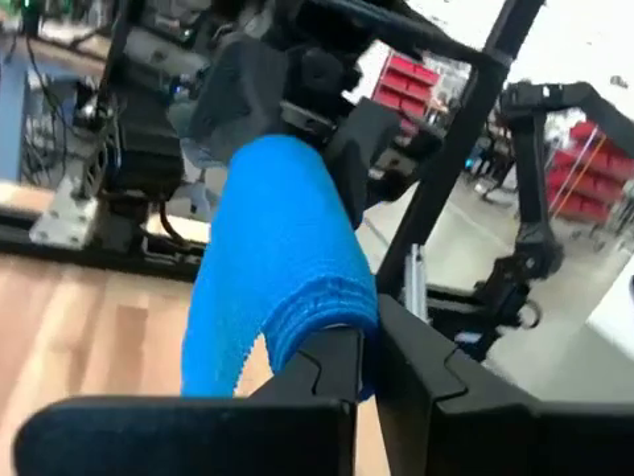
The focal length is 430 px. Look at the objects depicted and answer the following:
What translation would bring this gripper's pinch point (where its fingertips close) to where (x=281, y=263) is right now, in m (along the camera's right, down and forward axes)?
(-0.020, -0.013, 0.000)

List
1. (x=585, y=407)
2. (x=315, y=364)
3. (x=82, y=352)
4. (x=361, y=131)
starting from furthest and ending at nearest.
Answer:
(x=82, y=352)
(x=361, y=131)
(x=315, y=364)
(x=585, y=407)

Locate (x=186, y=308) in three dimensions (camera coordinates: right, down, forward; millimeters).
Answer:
(-146, 79, 480)

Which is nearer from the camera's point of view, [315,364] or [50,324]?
[315,364]

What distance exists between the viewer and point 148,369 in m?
0.382

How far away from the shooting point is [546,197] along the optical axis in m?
0.686

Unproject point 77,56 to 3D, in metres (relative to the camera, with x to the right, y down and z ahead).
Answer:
(-0.931, -0.705, 1.656)

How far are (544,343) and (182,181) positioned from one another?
8.929ft

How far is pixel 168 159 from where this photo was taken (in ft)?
1.482

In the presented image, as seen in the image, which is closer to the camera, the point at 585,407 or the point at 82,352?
the point at 585,407

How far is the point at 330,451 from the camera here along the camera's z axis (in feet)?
0.114

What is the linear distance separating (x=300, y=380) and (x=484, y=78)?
0.531m

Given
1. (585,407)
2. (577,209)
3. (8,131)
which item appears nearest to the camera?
(585,407)

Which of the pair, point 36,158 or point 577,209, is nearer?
point 36,158

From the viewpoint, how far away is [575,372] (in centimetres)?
238.2

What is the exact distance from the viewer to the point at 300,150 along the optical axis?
0.563ft

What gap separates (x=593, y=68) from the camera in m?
3.408

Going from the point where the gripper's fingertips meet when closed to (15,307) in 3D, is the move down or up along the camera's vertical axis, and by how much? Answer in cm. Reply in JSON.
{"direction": "down", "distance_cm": 4.4}

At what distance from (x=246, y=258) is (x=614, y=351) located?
137.24 inches

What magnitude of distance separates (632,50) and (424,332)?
426.1 cm

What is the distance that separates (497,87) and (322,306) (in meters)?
0.511

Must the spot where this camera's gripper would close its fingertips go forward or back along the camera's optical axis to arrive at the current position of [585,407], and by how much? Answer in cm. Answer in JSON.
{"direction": "back", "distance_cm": 7.5}

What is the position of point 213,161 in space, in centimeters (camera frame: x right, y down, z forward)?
(-4.9, -3.6, 20.5)

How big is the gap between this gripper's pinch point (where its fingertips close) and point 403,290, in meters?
0.509

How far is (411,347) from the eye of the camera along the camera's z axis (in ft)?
0.245

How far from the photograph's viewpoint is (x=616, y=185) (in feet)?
14.834

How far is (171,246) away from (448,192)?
0.364 metres
